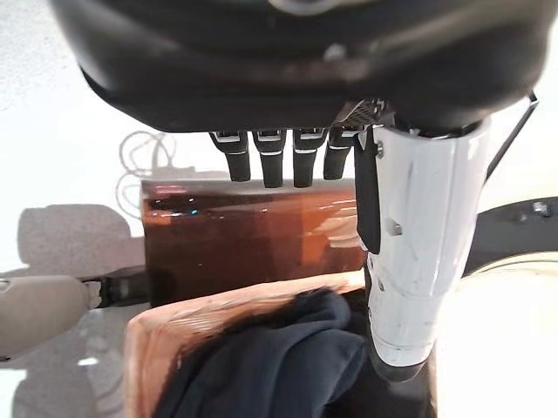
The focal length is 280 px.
Operator: Taking depth into account, what's the distance between the point at (160,176) and the point at (248,302)?
Robot: 0.328 m.
Operator: whats closer to the camera the point at (248,302) or the point at (136,170)
Robot: The point at (248,302).
Operator: How far into the scene is the point at (340,380), counting from the camera?
Robot: 0.166 m.
